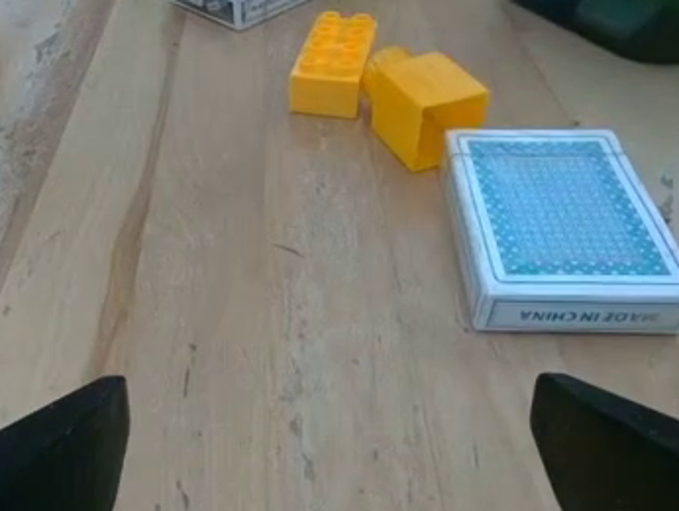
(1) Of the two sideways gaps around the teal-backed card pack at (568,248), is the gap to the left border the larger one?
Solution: yes
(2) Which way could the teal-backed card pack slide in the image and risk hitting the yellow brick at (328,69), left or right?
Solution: left
